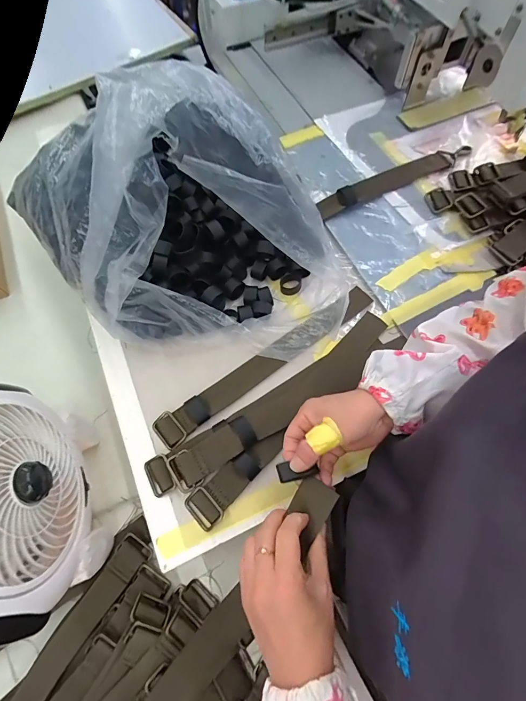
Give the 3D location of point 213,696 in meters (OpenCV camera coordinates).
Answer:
(-0.053, 0.371, 0.376)

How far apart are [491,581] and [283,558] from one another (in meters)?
0.155

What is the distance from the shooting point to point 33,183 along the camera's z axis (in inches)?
20.05

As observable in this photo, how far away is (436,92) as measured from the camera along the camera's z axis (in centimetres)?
65.2

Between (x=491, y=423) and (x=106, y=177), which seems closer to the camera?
(x=491, y=423)

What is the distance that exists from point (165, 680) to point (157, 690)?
0.011m

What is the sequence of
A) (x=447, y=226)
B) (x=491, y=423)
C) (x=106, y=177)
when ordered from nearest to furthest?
(x=491, y=423) < (x=106, y=177) < (x=447, y=226)

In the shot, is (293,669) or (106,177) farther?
(106,177)

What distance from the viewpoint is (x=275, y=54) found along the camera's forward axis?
71.3 centimetres

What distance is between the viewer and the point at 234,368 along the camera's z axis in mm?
454

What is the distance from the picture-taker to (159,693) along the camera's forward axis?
359mm

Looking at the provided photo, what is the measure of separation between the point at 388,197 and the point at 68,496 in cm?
61.7

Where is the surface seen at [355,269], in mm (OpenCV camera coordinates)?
(135, -118, 511)

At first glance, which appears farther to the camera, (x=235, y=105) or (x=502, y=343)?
(x=235, y=105)

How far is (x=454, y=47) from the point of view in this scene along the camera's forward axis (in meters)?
0.592

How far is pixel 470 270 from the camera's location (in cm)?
50.3

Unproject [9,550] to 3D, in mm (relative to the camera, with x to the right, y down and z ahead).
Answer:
(-231, 183, 322)

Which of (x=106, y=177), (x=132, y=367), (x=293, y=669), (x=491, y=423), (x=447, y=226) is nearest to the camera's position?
(x=491, y=423)

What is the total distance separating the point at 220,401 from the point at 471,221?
457mm

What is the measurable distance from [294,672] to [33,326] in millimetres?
621

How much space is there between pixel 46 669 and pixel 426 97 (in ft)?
3.328

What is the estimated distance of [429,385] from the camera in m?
0.307

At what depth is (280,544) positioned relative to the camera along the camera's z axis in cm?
28.1
